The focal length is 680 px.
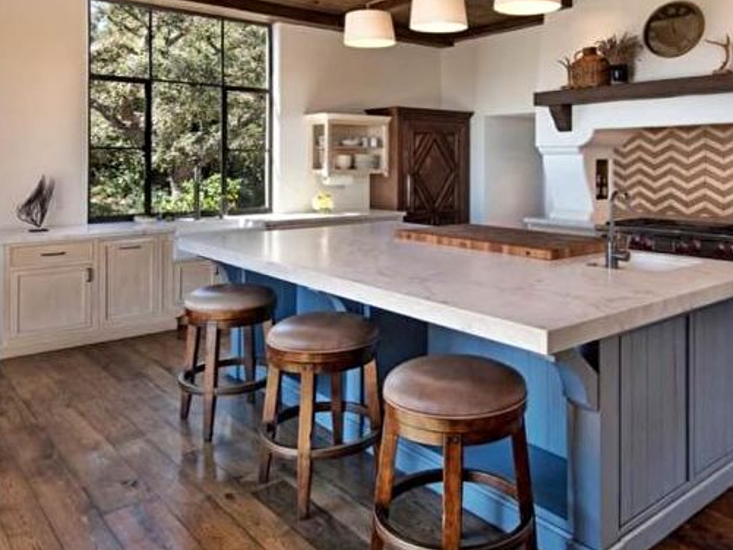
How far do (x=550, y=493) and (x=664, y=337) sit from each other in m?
0.66

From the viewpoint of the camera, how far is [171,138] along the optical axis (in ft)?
19.2

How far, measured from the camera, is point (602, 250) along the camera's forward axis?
2.96 meters

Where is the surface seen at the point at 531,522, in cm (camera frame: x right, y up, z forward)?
(50, -75, 207)

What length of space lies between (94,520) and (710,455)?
2318 mm

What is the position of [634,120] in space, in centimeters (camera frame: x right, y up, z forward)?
(204, 117, 520)

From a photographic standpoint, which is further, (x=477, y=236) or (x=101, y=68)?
(x=101, y=68)

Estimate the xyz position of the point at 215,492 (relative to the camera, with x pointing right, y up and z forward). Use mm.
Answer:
(-596, -858, 2687)

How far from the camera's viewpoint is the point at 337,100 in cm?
677

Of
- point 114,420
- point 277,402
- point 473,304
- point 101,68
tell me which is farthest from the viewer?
point 101,68

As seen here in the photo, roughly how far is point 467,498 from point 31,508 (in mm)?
1634

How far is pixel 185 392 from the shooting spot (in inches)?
135

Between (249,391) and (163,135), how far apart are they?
10.9 ft

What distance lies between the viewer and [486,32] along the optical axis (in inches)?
277

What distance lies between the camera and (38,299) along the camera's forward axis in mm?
4710

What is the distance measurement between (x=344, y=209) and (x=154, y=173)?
6.28ft

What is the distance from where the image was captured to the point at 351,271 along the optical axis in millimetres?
2509

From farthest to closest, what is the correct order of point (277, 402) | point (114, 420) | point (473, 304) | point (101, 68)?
1. point (101, 68)
2. point (114, 420)
3. point (277, 402)
4. point (473, 304)

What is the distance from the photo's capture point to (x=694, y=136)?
5568 millimetres

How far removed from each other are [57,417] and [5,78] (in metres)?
2.79

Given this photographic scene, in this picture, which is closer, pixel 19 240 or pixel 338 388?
pixel 338 388

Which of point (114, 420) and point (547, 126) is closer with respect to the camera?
point (114, 420)

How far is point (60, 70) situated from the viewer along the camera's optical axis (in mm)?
5157
